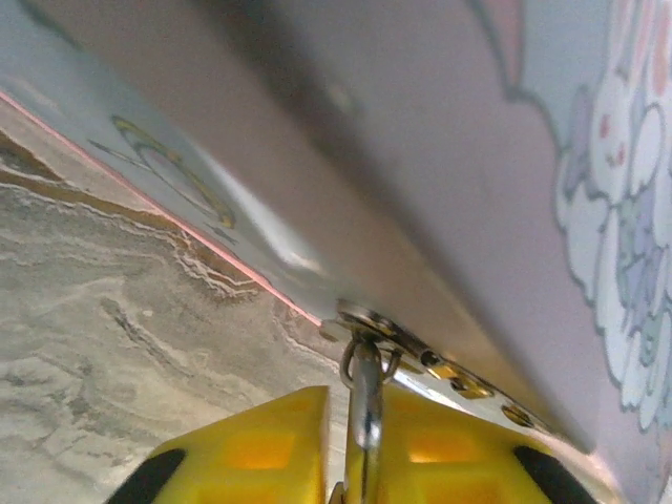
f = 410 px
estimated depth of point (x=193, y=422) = 3.8 inches
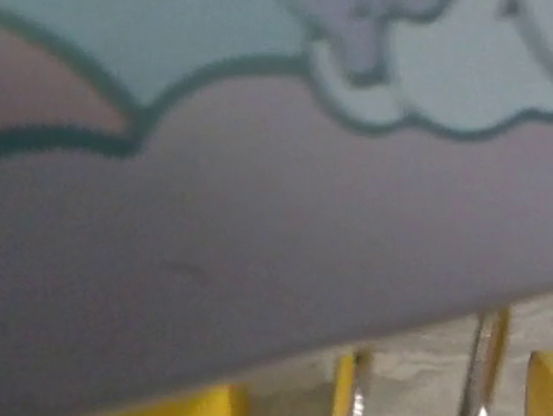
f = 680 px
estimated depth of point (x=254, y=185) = 1.2 inches
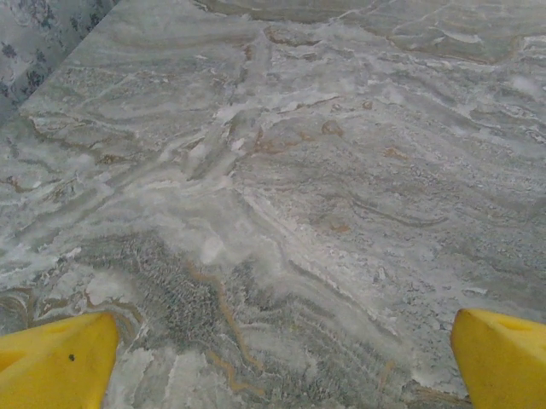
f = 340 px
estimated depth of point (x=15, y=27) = 11.5 inches
